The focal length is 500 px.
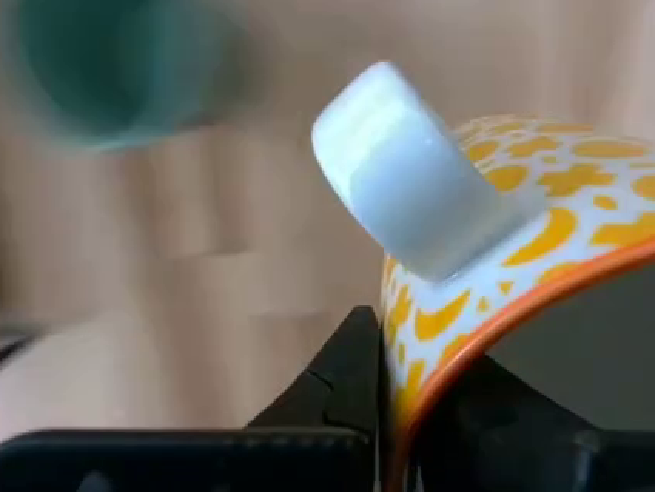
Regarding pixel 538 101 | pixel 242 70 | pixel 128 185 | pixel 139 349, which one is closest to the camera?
pixel 538 101

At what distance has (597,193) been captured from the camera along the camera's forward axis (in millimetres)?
73

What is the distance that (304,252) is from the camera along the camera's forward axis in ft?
0.976

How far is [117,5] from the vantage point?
27.7 cm

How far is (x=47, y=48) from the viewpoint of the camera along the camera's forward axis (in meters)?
0.294

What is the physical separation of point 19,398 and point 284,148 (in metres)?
0.277

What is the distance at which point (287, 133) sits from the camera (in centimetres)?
28.0

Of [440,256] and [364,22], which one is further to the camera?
[364,22]

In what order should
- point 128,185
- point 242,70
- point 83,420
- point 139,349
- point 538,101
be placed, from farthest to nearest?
point 83,420 > point 139,349 > point 128,185 > point 242,70 > point 538,101

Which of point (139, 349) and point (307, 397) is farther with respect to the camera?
point (139, 349)

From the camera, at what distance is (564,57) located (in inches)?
9.52

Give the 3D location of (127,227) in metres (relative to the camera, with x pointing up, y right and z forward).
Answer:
(0.012, -0.124, 0.316)

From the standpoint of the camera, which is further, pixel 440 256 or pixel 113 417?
pixel 113 417

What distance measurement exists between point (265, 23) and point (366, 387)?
0.243m

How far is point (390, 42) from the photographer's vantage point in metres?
0.256

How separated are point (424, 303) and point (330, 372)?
0.71 inches

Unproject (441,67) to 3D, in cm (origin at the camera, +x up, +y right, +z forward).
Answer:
(9.2, 5.9, 25.5)

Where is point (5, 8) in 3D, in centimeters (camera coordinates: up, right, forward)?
(13.6, -18.5, 29.3)

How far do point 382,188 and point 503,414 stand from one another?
33 mm

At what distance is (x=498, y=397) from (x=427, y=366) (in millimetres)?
10

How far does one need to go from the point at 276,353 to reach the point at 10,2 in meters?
0.257

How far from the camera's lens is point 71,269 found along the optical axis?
13.11 inches

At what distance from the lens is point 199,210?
304 mm
